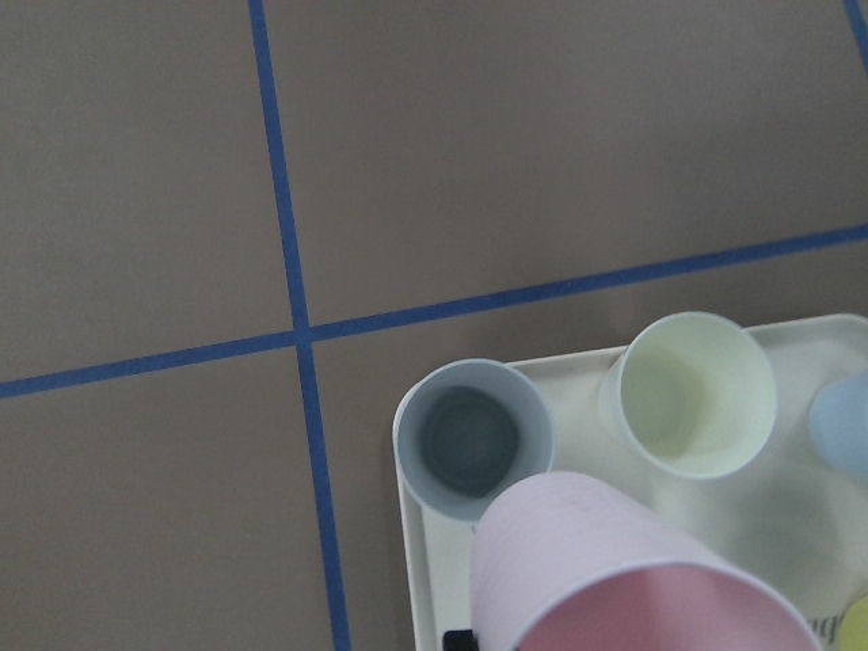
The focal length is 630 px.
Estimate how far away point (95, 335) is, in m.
0.378
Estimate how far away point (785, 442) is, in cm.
35.1
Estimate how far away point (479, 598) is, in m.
0.172
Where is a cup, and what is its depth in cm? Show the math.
Pixel: (688, 393)
Edge pixels: (633, 343), (761, 447)
Apparent span = √((761 - 633)² + (447 - 343)²) = 165 px
Real span ≈ 8.5 cm
Distance = focal length × real span / apparent span = 630 × 8.5 / 165 = 32.5 cm
